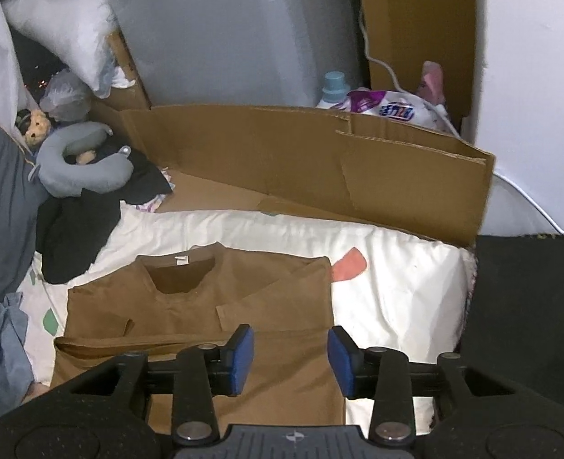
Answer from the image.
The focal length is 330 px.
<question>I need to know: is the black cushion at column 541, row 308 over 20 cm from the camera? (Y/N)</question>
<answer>Y</answer>
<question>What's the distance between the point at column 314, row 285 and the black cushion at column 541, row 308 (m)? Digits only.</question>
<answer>0.342</answer>
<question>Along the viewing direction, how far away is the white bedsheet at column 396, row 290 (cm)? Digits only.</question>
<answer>49.2</answer>
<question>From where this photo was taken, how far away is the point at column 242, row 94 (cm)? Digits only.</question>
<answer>64.0</answer>
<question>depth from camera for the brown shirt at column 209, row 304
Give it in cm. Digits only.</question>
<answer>55.9</answer>
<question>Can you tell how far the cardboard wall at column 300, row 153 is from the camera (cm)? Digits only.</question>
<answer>60.8</answer>
